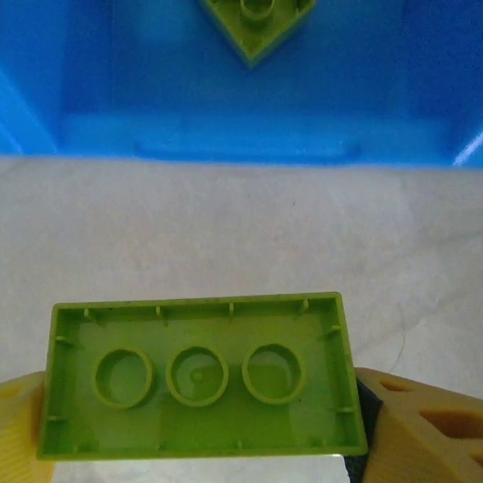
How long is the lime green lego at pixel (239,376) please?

64 mm

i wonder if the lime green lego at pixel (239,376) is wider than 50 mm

no

